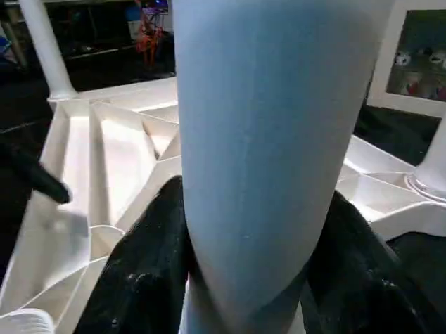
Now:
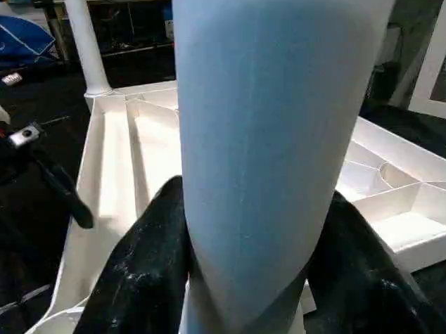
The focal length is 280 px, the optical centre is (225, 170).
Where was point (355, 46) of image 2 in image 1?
on the gripper
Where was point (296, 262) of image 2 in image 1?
on the gripper
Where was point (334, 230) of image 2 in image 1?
on the gripper
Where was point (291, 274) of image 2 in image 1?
on the gripper
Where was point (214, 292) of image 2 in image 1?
on the gripper
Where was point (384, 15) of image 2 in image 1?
on the gripper
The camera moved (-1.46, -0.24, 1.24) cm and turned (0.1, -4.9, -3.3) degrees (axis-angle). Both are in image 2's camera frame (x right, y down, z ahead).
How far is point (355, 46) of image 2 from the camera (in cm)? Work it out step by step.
Match in image 1: it moves with the camera, so can't triangulate
Depth by eye ≈ 5.0 cm
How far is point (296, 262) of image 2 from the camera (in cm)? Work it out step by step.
Match in image 1: it moves with the camera, so can't triangulate
Depth by eye ≈ 7.6 cm
